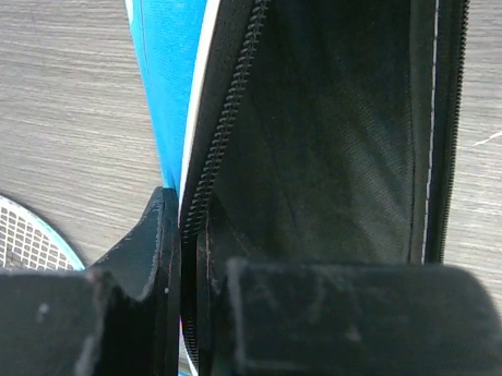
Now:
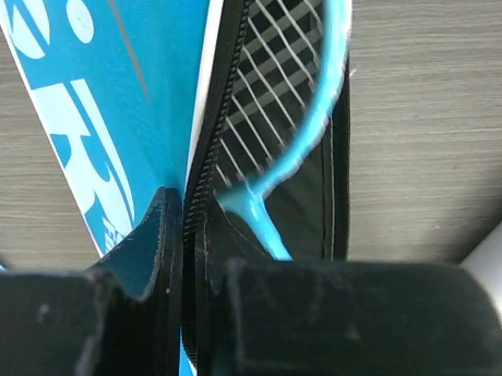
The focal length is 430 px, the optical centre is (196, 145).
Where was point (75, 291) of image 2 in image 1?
on the gripper
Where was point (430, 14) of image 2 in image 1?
out of view
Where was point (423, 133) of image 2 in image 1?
out of view
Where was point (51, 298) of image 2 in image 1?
on the gripper
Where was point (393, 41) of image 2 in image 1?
out of view
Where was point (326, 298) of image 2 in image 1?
on the gripper
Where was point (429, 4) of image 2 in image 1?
out of view
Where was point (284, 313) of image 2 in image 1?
on the gripper
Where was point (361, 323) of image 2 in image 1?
on the gripper
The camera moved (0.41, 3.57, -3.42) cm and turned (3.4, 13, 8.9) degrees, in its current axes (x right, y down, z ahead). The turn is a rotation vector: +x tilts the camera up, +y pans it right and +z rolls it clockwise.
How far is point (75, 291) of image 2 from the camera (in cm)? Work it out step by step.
Match in image 1: it moves with the camera, so can't triangulate
Estimated depth ~ 3.3 cm
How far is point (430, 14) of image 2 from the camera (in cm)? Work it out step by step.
Match in image 1: out of view, so can't triangulate
Estimated depth ~ 29.8 cm
